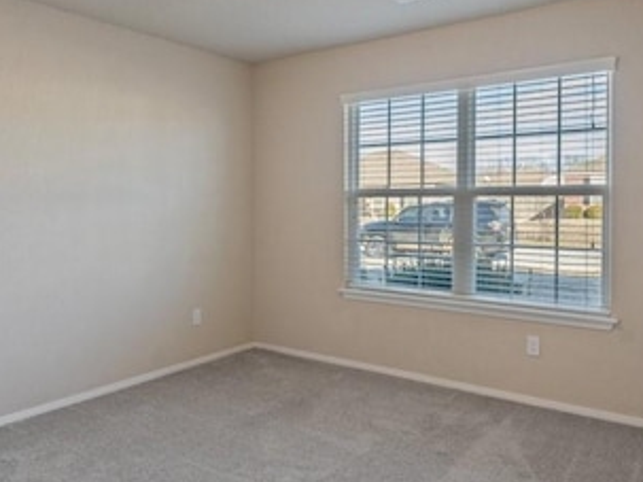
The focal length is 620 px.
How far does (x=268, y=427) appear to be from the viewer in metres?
3.49

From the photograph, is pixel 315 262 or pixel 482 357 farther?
pixel 315 262

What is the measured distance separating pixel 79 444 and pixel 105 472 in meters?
0.39

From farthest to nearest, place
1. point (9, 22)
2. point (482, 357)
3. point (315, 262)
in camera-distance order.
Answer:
point (315, 262) → point (482, 357) → point (9, 22)

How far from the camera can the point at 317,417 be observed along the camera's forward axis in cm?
366

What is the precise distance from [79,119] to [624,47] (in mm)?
3273

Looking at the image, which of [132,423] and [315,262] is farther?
[315,262]

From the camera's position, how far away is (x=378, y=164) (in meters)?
4.56

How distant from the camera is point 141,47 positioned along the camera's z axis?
4160 mm

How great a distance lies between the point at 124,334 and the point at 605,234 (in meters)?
3.10

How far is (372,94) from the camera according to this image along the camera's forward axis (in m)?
4.44

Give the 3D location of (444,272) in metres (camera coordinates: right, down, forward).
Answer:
(0.84, 0.21, 4.29)

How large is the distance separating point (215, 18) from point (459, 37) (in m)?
1.61

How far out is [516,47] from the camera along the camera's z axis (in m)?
3.78

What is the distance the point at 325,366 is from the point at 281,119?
6.46 feet

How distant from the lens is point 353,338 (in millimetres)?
4695

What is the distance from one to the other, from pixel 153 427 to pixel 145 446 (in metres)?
0.26

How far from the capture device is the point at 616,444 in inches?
129

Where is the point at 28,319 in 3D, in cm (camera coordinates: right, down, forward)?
(-173, 45, 363)

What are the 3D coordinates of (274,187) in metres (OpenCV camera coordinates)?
(-0.39, -0.45, 5.07)

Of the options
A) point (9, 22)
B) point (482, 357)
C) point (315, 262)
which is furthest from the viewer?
point (315, 262)

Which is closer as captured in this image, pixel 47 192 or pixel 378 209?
pixel 47 192

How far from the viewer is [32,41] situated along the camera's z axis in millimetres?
3513
